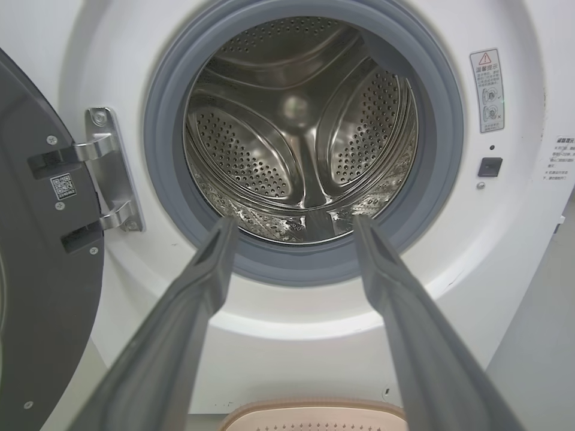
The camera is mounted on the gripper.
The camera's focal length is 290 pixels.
Query: closer one? the spot at (384, 47) / the porthole seen at (303, 132)
Result: spot at (384, 47)
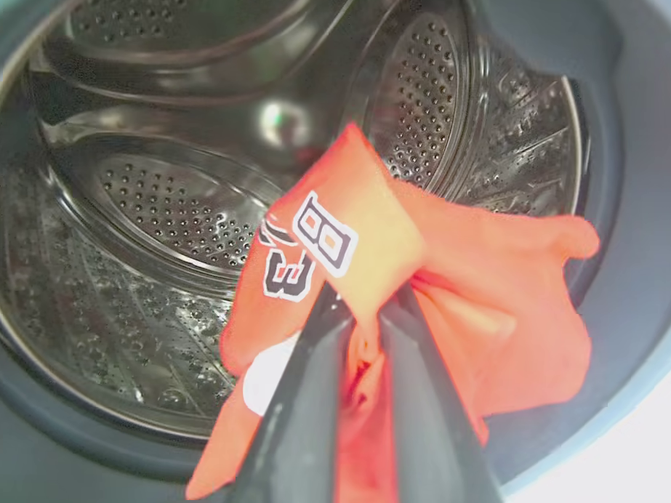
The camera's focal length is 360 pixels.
Query: closer one? the spot at (650, 210) / the spot at (619, 366)
Result: spot at (650, 210)
